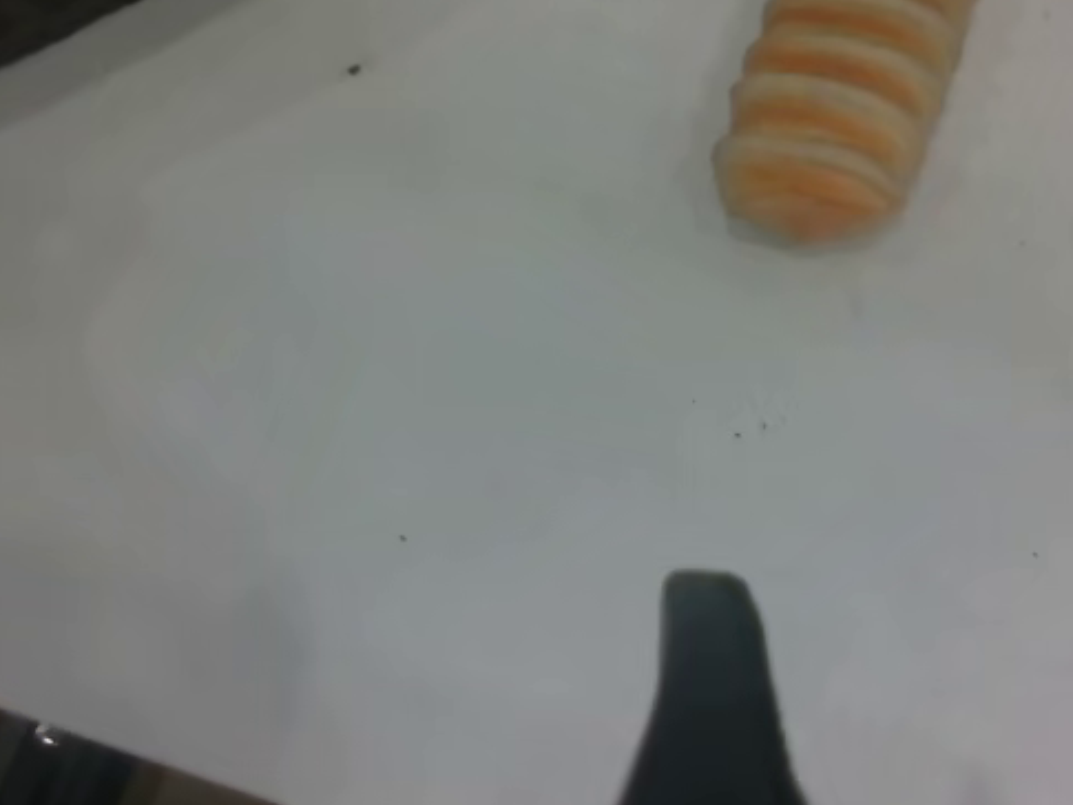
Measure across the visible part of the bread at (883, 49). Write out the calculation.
True span ≈ 6.3 cm
Edge pixels: (766, 7), (953, 74)
Span in pixels = √((953 - 766)² + (74 - 7)²) = 199 px
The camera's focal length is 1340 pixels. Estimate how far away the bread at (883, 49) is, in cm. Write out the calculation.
Distance from the camera = focal length · true span / span in pixels = 1340 · 6.3 / 199 = 42.4 cm
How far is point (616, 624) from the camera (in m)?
0.411
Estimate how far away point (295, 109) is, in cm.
48.6
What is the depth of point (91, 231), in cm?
47.9
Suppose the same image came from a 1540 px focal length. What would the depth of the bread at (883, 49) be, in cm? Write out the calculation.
Distance from the camera = focal length · true span / span in pixels = 1540 · 6.3 / 199 = 48.8 cm
